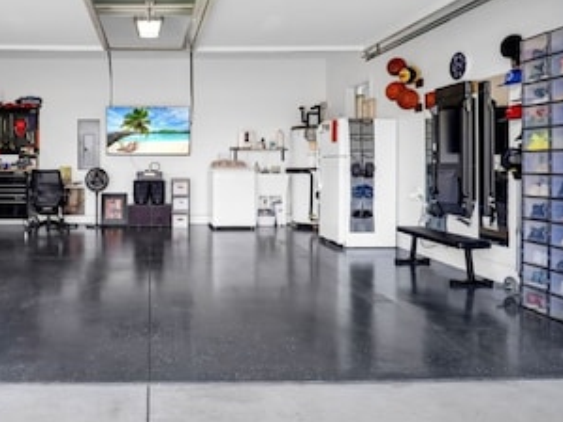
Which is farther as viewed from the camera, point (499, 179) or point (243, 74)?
point (243, 74)

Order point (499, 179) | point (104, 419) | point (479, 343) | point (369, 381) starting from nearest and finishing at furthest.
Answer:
point (104, 419) → point (369, 381) → point (479, 343) → point (499, 179)

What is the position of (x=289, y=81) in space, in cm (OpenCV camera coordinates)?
(9, -230, 957)

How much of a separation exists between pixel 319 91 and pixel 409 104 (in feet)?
10.8

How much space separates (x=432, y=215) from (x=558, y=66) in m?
2.23

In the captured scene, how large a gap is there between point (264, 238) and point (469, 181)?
3441mm

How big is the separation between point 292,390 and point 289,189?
22.8 feet

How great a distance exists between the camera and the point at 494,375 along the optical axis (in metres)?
3.21

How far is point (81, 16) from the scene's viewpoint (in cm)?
548

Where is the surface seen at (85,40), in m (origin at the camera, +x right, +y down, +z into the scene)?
(-2.62, -2.29, 6.68)

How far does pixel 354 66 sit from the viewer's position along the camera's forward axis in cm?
837

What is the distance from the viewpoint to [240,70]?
936 centimetres

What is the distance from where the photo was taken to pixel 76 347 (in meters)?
3.12

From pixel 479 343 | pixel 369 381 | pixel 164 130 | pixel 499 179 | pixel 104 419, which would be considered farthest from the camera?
pixel 164 130

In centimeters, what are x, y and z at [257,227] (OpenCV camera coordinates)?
(-46, 24, 917)

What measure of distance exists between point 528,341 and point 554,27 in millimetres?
2383

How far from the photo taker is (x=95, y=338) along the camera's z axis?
3298 millimetres

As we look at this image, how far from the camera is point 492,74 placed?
530 cm

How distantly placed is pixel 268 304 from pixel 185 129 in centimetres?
552

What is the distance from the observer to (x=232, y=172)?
876cm

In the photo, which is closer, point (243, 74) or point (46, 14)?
point (46, 14)

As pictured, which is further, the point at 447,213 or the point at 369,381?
the point at 447,213

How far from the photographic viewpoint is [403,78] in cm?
664
